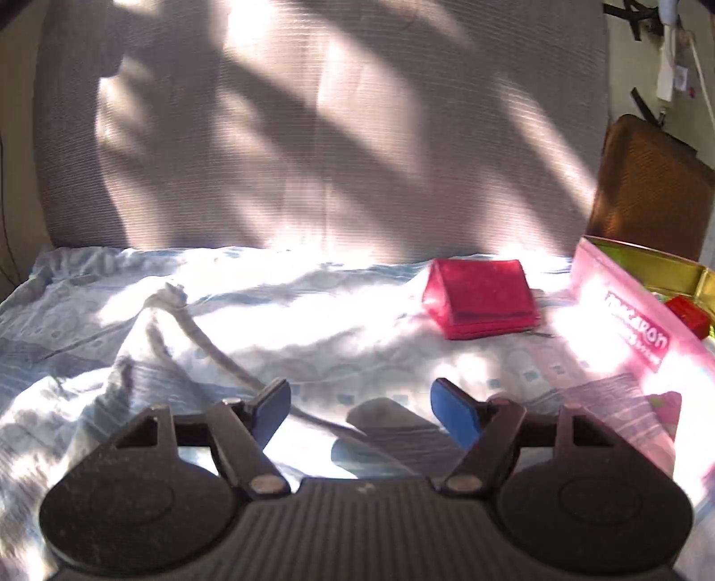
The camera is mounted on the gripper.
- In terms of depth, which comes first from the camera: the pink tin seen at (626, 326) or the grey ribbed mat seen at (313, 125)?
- the pink tin
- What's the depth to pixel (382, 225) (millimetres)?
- around 357 millimetres
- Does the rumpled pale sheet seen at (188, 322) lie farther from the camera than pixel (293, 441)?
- yes
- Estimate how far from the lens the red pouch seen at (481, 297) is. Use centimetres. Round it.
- around 26 centimetres
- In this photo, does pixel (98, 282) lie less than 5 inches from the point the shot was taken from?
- no
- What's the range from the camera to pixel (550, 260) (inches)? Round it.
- around 15 inches
